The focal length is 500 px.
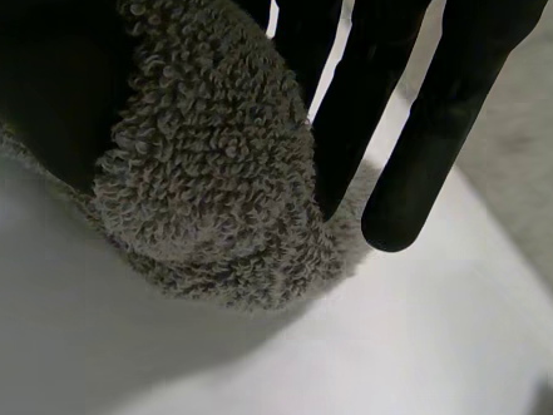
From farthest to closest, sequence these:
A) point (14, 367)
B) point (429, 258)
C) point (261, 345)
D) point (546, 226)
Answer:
point (546, 226)
point (429, 258)
point (261, 345)
point (14, 367)

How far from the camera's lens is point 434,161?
0.409ft

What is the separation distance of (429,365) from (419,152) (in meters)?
0.184

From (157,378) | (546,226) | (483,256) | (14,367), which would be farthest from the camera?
(546,226)

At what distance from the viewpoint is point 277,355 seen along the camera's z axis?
7.44 inches

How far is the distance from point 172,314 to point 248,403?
0.040 m

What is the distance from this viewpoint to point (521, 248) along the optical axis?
628 millimetres

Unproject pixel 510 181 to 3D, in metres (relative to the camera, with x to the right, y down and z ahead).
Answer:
(0.286, -0.031, 0.626)

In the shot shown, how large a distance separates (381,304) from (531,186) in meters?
0.429

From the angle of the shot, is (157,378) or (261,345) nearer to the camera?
(157,378)

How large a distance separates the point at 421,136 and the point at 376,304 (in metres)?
0.163

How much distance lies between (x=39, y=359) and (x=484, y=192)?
2.016 ft

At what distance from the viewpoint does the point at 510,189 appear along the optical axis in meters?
0.627

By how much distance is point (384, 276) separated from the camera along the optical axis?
29.6 cm

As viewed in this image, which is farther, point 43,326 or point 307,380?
point 307,380

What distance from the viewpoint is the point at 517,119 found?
61.6 centimetres

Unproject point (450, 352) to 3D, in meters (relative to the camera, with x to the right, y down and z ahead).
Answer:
(0.104, 0.088, 0.300)

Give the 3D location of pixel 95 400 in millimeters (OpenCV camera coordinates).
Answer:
(-48, 52, 127)

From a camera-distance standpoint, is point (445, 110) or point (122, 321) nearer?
point (445, 110)

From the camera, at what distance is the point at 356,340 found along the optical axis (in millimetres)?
235

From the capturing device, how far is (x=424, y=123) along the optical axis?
4.90 inches

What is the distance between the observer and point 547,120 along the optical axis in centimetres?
60.0

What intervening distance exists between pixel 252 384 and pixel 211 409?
0.023 m
